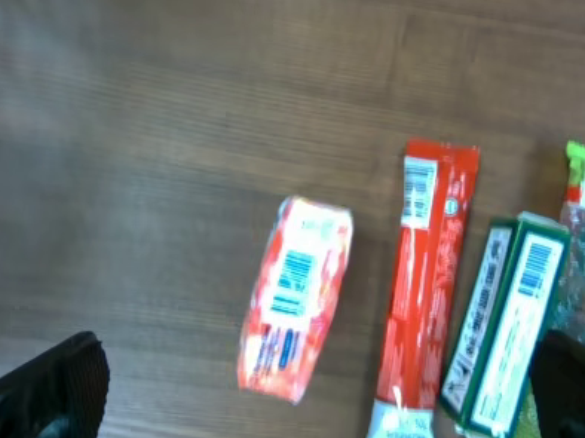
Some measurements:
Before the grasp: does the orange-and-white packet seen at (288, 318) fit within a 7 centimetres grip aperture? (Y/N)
Y.
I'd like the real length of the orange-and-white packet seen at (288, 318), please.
Roughly 7.1 centimetres.
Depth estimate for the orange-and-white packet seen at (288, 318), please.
The depth is 17.7 centimetres.
